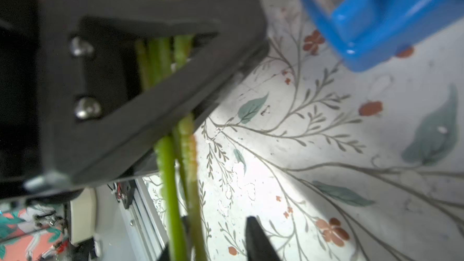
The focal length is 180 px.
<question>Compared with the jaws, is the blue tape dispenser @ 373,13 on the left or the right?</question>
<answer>Pretty sure it's right.</answer>
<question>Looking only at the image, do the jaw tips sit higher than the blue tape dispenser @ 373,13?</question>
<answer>No.</answer>
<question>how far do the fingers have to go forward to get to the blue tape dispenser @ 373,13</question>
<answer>It's 0.5 cm.</answer>
